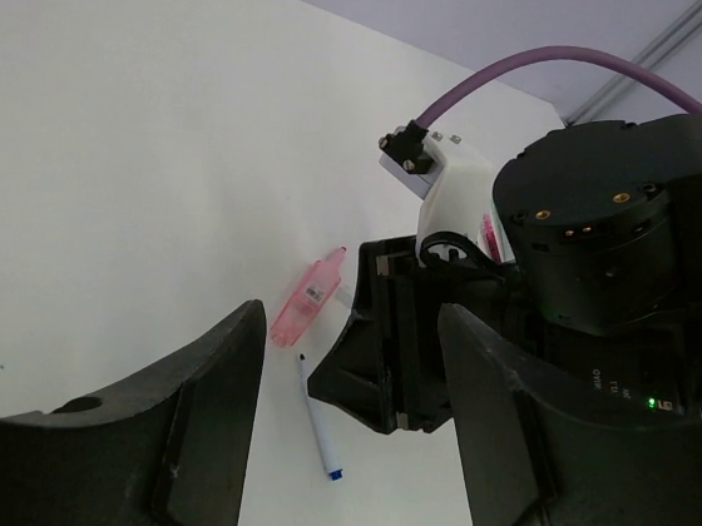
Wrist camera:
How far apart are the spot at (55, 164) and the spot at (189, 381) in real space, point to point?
Around 0.320 metres

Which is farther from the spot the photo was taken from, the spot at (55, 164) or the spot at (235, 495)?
The spot at (55, 164)

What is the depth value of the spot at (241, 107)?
Around 0.469 metres

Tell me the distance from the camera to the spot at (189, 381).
Around 0.088 metres

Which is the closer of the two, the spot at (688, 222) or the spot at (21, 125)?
The spot at (688, 222)

